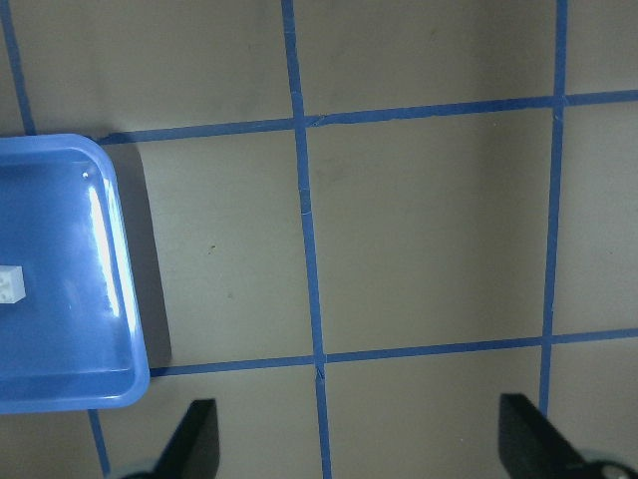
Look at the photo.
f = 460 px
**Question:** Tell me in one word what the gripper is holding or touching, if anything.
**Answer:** Nothing

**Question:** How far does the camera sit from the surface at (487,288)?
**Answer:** 46.8 centimeters.

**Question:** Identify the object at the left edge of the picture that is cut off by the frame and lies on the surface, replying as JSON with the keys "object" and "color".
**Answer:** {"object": "tray", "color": "blue"}

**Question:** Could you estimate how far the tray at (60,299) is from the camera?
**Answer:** 46.1 centimeters.

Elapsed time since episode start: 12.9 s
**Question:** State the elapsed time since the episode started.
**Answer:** 12.9 s

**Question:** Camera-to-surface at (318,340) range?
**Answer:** 47.9 centimeters.

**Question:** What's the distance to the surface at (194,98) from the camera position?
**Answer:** 41.6 centimeters.

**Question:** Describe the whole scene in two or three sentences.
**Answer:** A camera looks down on a tan surface divided into a grid by strips of blue tape. A shallow blue tray with a small white object in it sits at the left edge, partly out of view. Two dark, blurry gripper fingers show at the bottom, and the grid cells between them and the top of the picture look empty.

